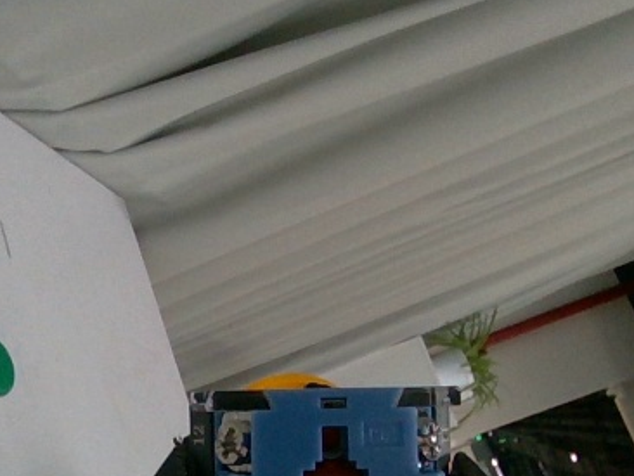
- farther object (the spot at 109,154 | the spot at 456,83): The spot at 456,83.
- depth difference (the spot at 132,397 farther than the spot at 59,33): 115 millimeters.
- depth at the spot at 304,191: 999 millimeters.
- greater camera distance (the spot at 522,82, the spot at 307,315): The spot at 307,315.
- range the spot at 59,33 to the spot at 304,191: 459 millimeters.
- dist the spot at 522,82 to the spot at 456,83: 95 millimeters.
